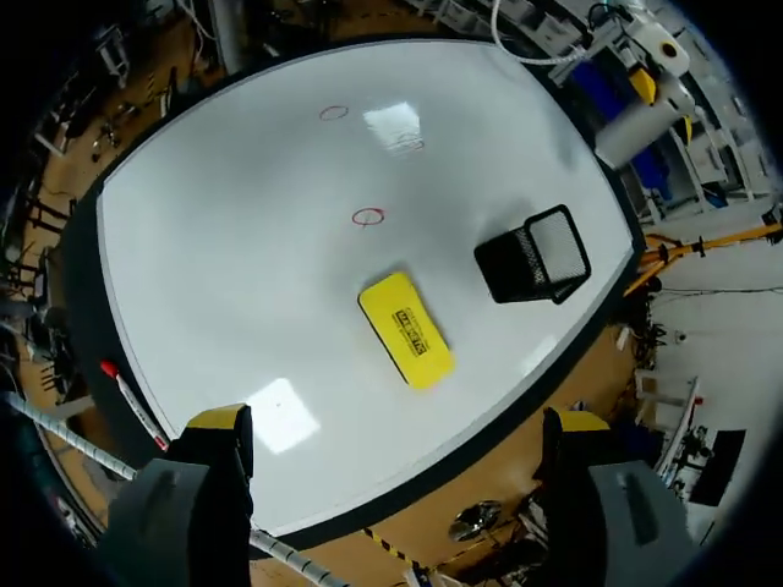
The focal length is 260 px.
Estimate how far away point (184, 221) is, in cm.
20.8
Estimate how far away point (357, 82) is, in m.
0.266
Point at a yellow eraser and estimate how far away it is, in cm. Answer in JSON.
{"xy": [393, 306], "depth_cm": 23.3}
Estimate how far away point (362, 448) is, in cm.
24.3
